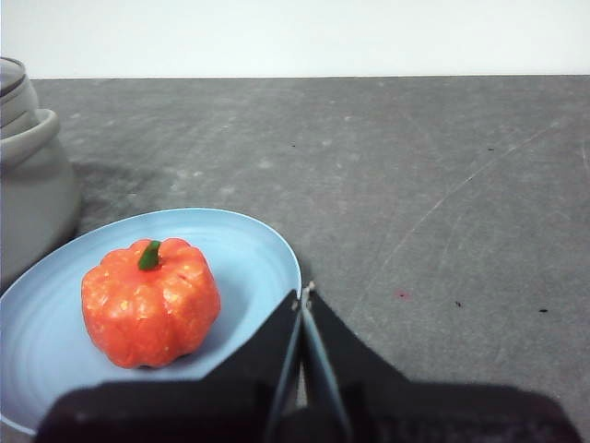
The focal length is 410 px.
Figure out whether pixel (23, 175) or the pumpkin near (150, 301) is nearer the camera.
the pumpkin near (150, 301)
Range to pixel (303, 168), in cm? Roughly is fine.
~46 cm
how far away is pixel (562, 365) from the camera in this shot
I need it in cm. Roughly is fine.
~24 cm
